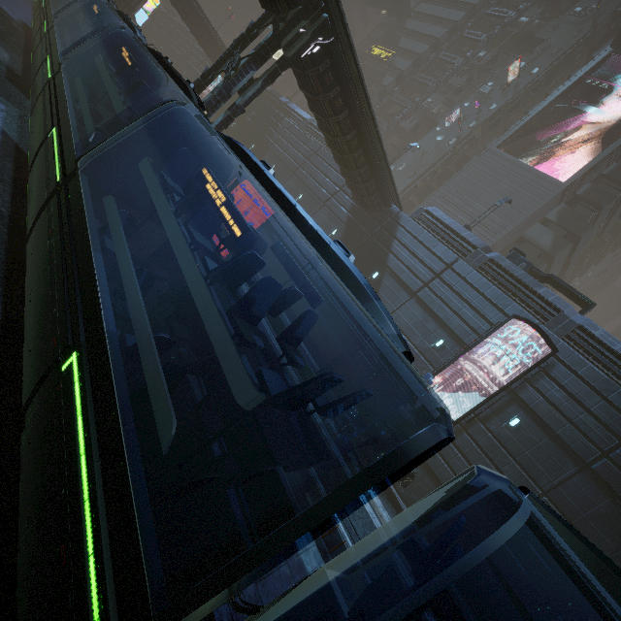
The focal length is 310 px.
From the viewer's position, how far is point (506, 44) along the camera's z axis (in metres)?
42.3

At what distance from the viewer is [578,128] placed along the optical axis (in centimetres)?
4578

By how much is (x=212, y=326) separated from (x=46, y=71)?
52.1 ft

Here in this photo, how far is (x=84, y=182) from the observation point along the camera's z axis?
6.45 m

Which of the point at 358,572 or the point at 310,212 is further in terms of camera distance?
the point at 310,212

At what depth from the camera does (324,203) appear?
2736 cm

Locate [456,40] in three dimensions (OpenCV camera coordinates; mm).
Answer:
(19944, -36907, 42406)

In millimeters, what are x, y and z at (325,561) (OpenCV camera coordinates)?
(392, 6545, 8102)

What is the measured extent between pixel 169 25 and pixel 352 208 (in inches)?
2787

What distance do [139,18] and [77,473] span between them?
4503 cm

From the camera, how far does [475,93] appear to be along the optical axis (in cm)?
3981

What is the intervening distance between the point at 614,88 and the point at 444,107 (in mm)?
26491

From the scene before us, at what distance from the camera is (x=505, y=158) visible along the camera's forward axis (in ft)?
109

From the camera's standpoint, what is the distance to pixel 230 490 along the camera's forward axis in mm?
5027

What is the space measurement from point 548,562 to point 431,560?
649 inches

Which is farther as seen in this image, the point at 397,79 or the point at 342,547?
the point at 397,79

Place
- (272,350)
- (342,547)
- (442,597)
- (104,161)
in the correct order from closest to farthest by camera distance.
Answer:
(442,597) → (272,350) → (104,161) → (342,547)

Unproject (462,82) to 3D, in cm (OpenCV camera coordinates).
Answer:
(2023, -3032, 4138)

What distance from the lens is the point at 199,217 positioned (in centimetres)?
513

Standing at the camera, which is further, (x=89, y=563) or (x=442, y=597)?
(x=442, y=597)

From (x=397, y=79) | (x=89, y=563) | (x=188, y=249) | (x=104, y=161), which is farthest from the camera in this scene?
(x=397, y=79)

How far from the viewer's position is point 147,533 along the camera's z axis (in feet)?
9.11

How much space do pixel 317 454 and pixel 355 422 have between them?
54.5 feet
